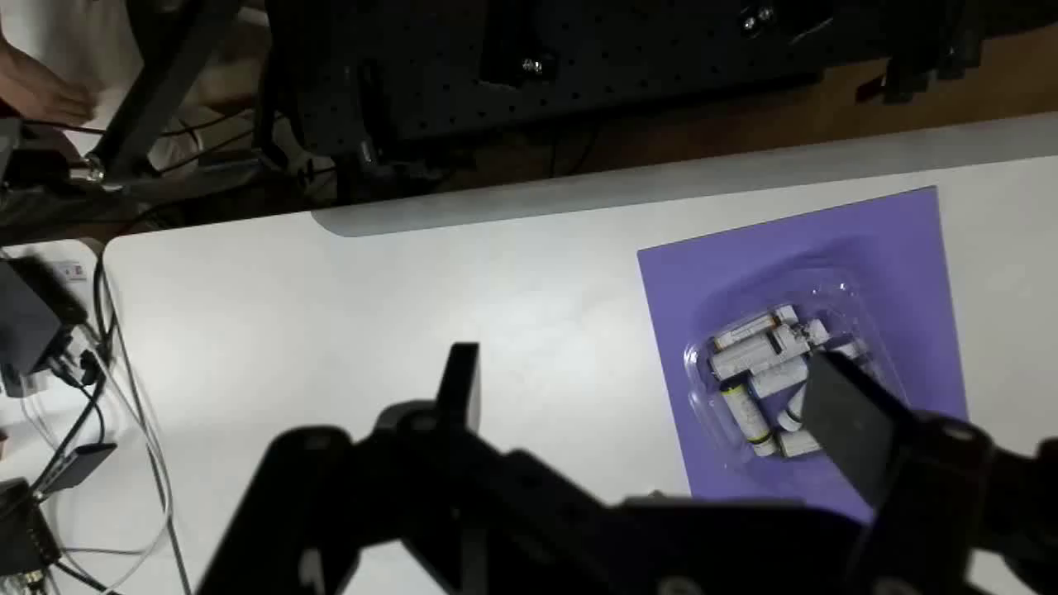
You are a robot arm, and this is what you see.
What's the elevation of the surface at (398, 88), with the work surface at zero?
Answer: 4.6 cm
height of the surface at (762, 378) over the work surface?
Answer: 2.8 cm
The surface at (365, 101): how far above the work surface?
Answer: 5.3 cm
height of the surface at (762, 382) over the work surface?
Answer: 2.8 cm
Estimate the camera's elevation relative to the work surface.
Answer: 60.6 cm
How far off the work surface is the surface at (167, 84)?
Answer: 24.7 cm
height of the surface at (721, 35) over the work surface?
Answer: 4.1 cm
